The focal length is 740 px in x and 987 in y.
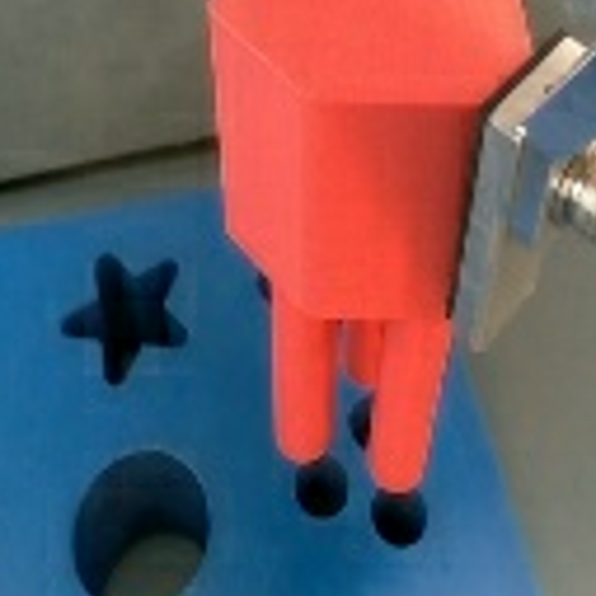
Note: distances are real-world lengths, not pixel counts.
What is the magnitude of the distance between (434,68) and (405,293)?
3.2 centimetres

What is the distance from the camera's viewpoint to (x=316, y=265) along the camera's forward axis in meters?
0.13

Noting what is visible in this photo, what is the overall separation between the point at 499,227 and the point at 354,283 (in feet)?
0.10

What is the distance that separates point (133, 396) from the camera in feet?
0.84

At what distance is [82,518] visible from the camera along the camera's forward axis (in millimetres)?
241

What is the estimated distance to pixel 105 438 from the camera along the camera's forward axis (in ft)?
0.82

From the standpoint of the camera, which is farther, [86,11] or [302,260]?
[86,11]

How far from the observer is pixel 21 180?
37.3cm

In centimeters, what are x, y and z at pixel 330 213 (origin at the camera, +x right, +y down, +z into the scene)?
(0.6, -1.1, 12.7)

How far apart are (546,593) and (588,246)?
0.471 ft

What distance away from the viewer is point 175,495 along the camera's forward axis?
0.26m

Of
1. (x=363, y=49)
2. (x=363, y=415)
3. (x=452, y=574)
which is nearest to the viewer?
(x=363, y=49)

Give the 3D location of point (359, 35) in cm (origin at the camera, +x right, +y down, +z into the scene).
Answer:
(1.0, -3.3, 12.4)

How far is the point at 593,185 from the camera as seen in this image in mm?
108

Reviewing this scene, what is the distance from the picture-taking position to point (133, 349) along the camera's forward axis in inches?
12.16

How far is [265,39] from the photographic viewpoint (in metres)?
0.12

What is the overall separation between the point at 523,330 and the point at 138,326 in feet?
0.56

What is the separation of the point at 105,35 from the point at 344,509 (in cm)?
22.4

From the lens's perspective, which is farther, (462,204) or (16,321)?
(16,321)

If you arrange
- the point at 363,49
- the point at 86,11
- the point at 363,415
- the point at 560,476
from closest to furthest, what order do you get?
the point at 363,49 < the point at 363,415 < the point at 560,476 < the point at 86,11

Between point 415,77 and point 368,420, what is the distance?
160 millimetres

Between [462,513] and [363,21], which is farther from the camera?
[462,513]

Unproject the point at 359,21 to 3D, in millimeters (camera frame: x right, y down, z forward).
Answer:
(10, -35, 126)
